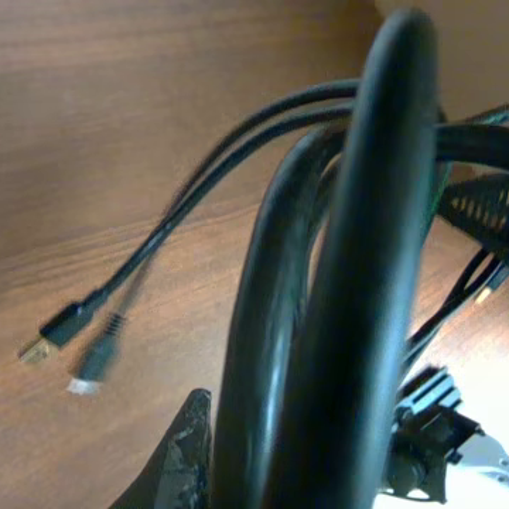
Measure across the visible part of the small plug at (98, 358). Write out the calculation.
Real size ≈ 9.1 cm
Edge pixels: (80, 393), (121, 316)
Size in pixels = √((121 - 80)² + (393 - 316)²) = 87 px
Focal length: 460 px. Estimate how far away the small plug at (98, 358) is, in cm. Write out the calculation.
Distance from the camera = focal length × real size / size in pixels = 460 × 9.1 / 87 = 48.1 cm
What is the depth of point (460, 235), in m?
0.831
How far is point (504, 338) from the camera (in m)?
0.789
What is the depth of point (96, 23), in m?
0.644
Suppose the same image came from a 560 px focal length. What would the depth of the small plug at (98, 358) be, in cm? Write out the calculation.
Distance from the camera = focal length × real size / size in pixels = 560 × 9.1 / 87 = 58.6 cm
